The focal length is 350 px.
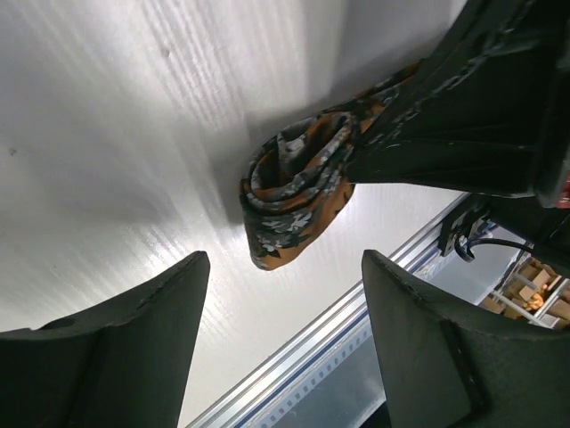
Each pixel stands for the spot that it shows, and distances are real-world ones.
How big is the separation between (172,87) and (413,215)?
25.5 cm

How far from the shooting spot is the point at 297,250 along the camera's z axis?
0.167m

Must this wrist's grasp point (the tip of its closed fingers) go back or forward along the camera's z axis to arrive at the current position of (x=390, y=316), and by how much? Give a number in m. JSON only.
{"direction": "back", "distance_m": 0.041}

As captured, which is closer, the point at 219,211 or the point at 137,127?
the point at 137,127

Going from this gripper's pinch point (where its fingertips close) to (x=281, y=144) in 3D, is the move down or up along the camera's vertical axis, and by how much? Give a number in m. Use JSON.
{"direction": "up", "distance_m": 0.050}

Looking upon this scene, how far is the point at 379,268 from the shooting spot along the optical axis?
0.122 meters

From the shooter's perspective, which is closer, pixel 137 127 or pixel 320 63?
pixel 137 127

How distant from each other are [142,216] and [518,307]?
4.519 m

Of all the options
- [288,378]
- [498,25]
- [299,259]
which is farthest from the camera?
[288,378]

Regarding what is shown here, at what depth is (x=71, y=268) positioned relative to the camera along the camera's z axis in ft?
0.436

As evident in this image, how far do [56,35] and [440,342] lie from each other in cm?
12.5

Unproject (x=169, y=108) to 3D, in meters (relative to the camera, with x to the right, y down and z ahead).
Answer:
(-0.043, -0.039, 0.125)

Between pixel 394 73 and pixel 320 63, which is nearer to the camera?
pixel 320 63

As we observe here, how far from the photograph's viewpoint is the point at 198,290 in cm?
13.3

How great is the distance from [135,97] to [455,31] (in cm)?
12.2

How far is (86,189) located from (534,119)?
164 millimetres

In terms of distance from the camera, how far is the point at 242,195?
157 millimetres

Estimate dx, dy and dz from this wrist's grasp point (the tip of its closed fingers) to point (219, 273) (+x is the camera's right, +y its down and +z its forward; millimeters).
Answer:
(-36, 13, 40)

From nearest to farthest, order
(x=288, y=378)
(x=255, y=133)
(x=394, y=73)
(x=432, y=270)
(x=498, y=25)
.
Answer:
(x=498, y=25)
(x=255, y=133)
(x=394, y=73)
(x=288, y=378)
(x=432, y=270)

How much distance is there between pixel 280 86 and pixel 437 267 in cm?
36.9

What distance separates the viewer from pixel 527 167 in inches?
5.38

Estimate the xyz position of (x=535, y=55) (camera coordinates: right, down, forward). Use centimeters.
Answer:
(8.3, -5.4, 11.5)

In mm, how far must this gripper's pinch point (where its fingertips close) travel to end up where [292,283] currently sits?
101

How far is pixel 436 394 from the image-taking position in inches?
3.00

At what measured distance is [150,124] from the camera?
0.407 feet

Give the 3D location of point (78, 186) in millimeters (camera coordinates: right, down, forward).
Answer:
(-72, -10, 119)

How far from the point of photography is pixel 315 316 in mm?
302
